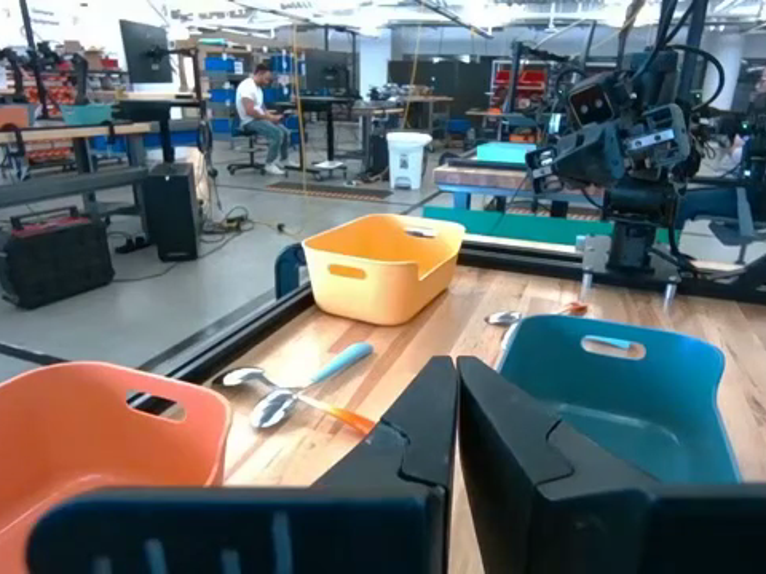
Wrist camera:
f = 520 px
The left/right gap between the gripper fingers and the dark blue bin at [635, 401] measures 0.173 m right.
In the gripper's frame, the orange plastic bin at [47, 439] sits relative to its pointing line, up or down, at 0.136 m down.
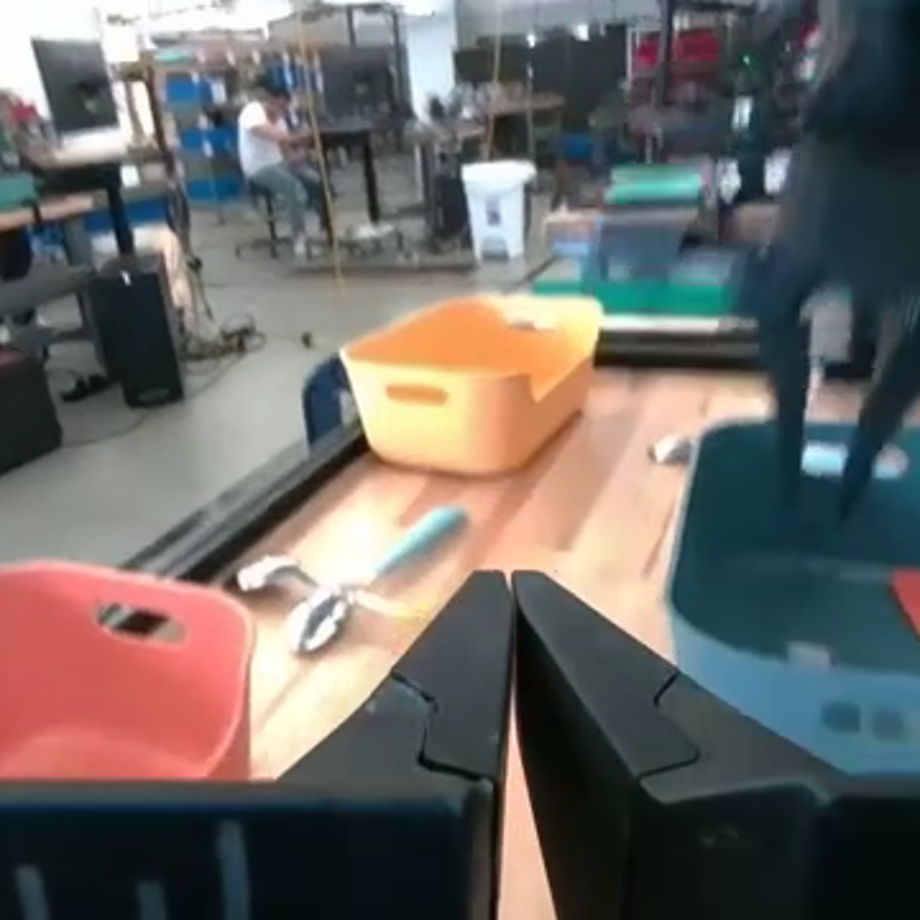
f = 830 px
The left/right gap between the gripper fingers and the dark blue bin at [798, 642] measures 0.150 m right.
In the gripper's frame, the dark blue bin at [798, 642] sits relative to its pointing line, up or down, at 0.144 m down.
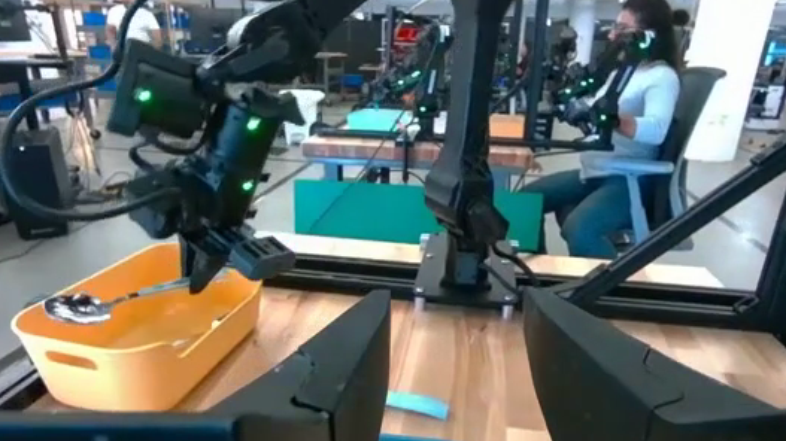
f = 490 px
The left/right gap between the gripper fingers and the orange plastic bin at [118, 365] measures 0.239 m left.
In the gripper's frame, the orange plastic bin sits relative to its pointing line, up or down, at 0.168 m down.
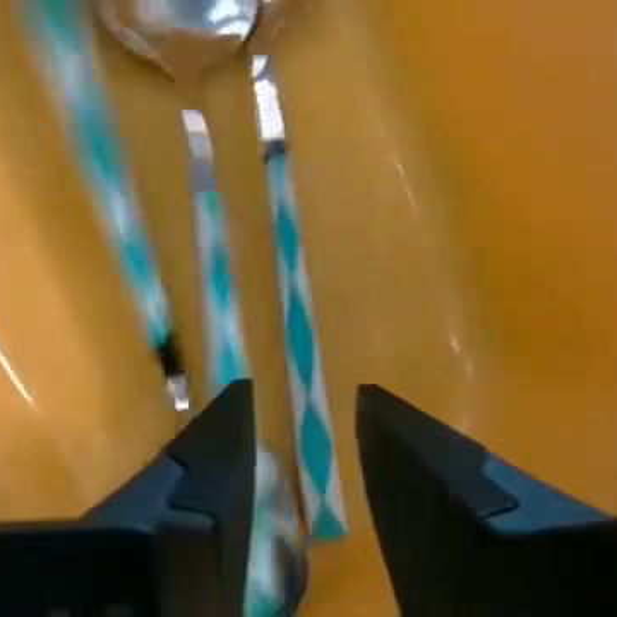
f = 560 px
In the gripper's frame, the light blue handle at [319, 479] sits relative to its pointing line, up or down, at 0.035 m down.
